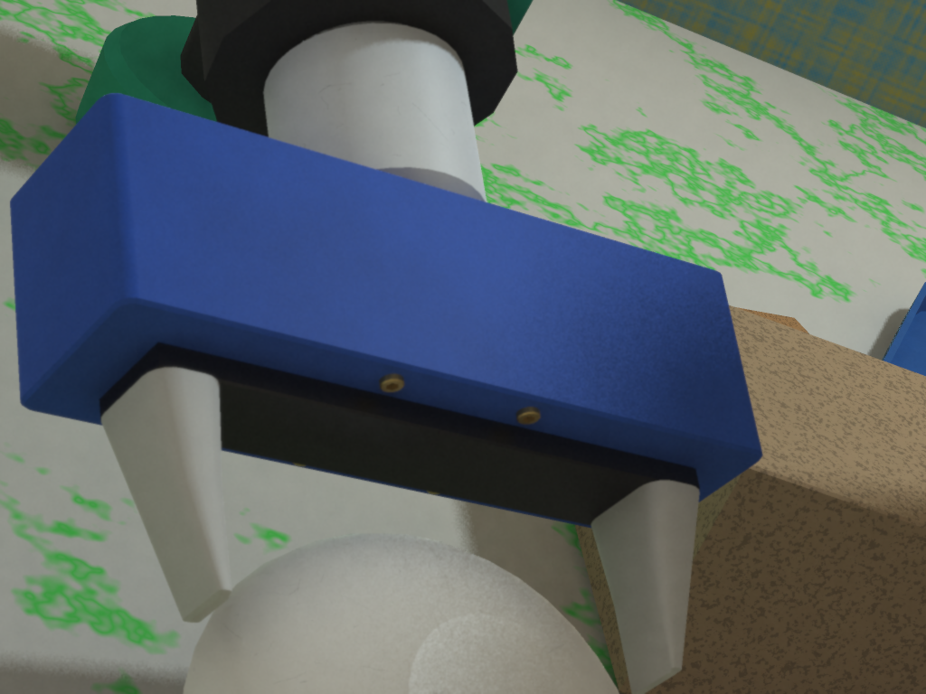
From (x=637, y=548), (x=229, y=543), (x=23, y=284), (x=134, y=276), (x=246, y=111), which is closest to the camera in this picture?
(x=134, y=276)

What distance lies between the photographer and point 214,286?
1.494 feet

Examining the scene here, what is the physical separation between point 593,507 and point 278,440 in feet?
0.263

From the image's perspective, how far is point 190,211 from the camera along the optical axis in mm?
461

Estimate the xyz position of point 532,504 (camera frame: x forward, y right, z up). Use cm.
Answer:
(52.1, 1.5, -3.4)

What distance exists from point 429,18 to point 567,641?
0.469ft

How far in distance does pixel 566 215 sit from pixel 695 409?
16.87 inches

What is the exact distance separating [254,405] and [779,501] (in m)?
0.201

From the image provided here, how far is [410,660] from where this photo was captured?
0.447 meters

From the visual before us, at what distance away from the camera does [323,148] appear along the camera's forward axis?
51.2cm

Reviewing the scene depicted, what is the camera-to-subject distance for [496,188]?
939 millimetres

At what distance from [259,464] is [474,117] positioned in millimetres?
152

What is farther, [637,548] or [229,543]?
[229,543]

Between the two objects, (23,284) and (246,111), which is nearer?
(23,284)

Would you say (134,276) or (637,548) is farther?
(637,548)

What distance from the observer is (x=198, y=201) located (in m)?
0.464

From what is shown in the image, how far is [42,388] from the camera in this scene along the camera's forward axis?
0.463 meters

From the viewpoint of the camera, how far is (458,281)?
0.497 m

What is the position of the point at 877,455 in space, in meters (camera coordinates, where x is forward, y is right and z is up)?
(0.661, 0.112, -0.030)

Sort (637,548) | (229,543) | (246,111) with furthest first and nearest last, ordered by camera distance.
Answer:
(229,543)
(246,111)
(637,548)

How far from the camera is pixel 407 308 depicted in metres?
0.484

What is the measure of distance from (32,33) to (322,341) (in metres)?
0.443

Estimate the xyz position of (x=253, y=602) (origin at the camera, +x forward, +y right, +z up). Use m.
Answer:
(0.458, -0.039, -0.048)
